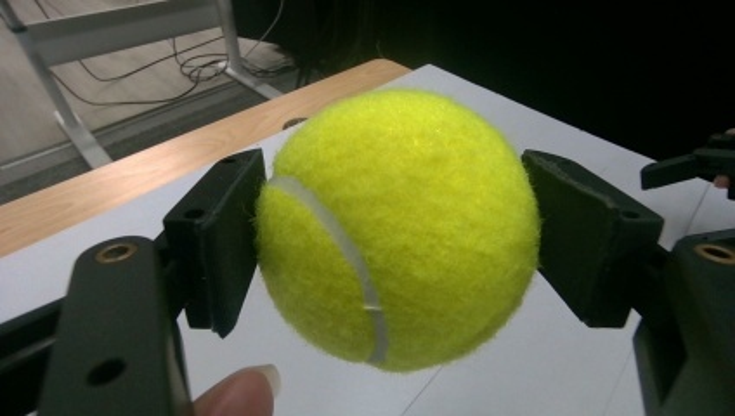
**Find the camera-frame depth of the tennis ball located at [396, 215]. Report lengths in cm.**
roughly 7.6 centimeters

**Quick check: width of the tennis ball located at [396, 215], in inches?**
roughly 2.7 inches

